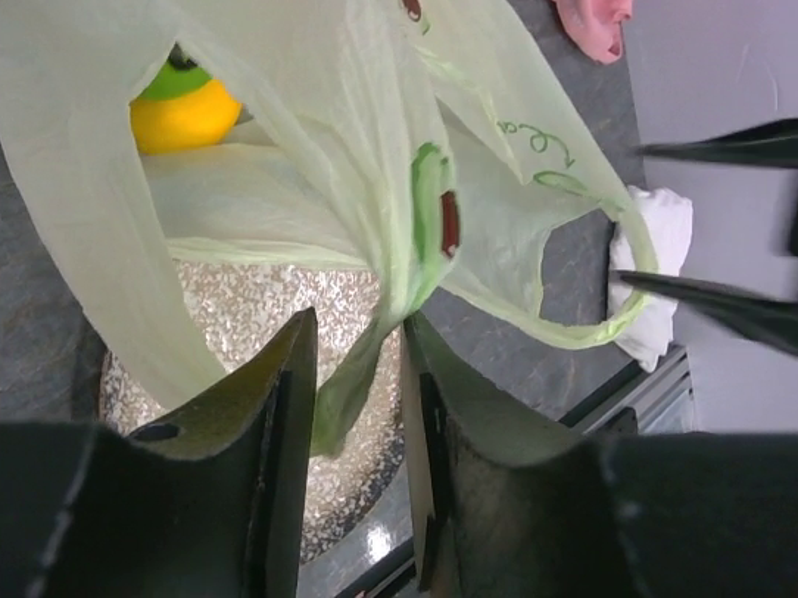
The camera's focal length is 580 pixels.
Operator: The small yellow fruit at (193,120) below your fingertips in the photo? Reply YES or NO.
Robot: NO.
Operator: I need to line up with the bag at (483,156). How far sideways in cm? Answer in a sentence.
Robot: The arm's lateral step to align the jaws with the bag at (483,156) is 8.0 cm right.
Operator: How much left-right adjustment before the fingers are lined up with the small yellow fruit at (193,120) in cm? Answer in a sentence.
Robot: The off-center distance of the small yellow fruit at (193,120) from the gripper centerline is 9.9 cm left.
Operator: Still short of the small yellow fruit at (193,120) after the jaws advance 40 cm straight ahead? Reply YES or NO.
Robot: NO
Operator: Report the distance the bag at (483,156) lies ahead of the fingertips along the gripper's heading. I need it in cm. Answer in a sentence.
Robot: Depth-wise, along the approach, the bag at (483,156) lies in front of the fingers by 20.0 cm.
